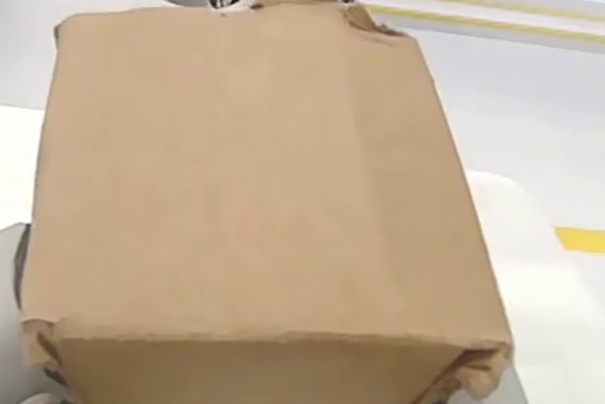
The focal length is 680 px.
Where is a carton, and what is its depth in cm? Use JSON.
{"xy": [251, 196], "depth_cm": 10.5}
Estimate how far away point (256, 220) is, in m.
0.103
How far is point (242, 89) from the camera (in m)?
0.118
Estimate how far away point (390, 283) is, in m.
0.098
